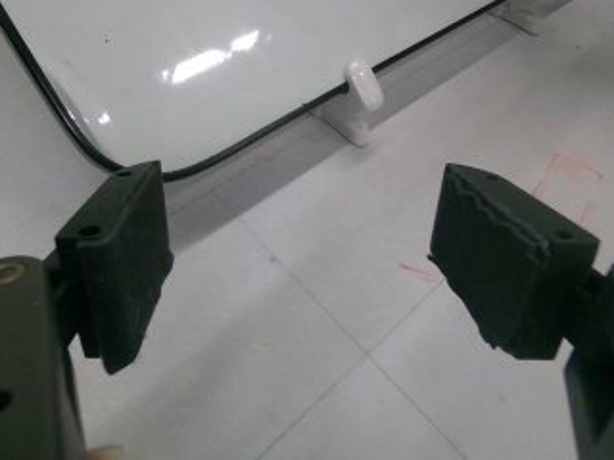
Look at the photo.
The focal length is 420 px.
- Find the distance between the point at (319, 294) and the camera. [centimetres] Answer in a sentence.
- The point at (319, 294) is at a depth of 15.9cm.
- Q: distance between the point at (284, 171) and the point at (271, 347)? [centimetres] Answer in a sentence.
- As the crow flies, the point at (284, 171) to the point at (271, 347) is 8.2cm.
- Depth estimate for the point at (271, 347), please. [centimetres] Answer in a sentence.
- The point at (271, 347) sits 14.5cm from the camera.
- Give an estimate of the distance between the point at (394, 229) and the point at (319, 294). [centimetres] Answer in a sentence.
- The Euclidean distance from the point at (394, 229) to the point at (319, 294) measures 4.7cm.
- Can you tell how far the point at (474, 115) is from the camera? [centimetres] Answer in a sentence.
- The z-distance from the camera to the point at (474, 115) is 23.1cm.
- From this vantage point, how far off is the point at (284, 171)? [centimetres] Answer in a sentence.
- Seen from the camera, the point at (284, 171) lies at a depth of 19.1cm.
